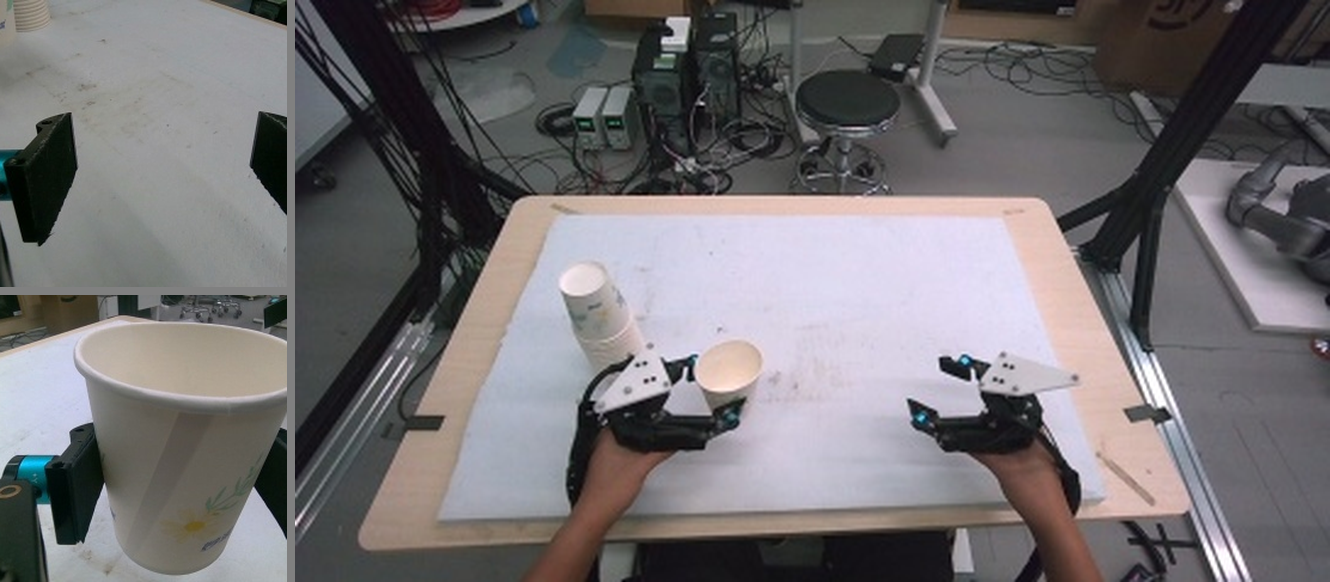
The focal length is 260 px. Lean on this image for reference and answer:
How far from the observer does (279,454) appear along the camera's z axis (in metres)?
0.083

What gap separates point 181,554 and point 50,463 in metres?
0.052

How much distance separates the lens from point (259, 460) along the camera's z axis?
0.074 meters

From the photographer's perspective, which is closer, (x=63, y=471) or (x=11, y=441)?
(x=63, y=471)

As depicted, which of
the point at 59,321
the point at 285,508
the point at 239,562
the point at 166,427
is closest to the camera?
the point at 166,427

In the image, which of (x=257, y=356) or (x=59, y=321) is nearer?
(x=257, y=356)

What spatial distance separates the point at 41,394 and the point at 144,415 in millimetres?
305

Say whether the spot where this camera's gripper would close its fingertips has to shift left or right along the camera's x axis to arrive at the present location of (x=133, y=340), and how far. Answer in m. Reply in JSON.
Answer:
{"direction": "left", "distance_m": 0.018}

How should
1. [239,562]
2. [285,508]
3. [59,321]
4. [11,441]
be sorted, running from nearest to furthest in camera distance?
[285,508] → [239,562] → [11,441] → [59,321]

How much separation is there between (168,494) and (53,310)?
8.936ft

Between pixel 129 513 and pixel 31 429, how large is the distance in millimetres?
222

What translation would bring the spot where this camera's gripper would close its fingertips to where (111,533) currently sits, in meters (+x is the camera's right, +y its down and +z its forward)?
(-0.036, 0.059, 0.068)

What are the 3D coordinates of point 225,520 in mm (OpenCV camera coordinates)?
(27, 27, 83)

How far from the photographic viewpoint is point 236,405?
0.182ft

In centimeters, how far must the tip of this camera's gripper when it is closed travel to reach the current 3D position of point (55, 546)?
11.5

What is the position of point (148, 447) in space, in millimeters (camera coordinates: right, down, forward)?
(1, 2, 66)

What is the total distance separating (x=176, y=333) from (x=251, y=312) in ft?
12.989

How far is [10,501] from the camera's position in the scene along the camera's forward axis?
0.064m

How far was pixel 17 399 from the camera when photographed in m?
0.323

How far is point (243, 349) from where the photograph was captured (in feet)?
0.289

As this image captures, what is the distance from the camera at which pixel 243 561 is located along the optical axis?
0.166 m

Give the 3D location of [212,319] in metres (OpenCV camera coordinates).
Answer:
(0.827, -1.432, 3.076)

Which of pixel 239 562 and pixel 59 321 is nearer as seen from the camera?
pixel 239 562

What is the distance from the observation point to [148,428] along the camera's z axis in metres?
0.063

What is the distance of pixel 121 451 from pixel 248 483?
4.0cm

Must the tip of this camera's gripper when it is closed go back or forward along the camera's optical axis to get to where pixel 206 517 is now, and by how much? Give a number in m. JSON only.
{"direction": "back", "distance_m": 0.035}

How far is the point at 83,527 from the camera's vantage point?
84 millimetres
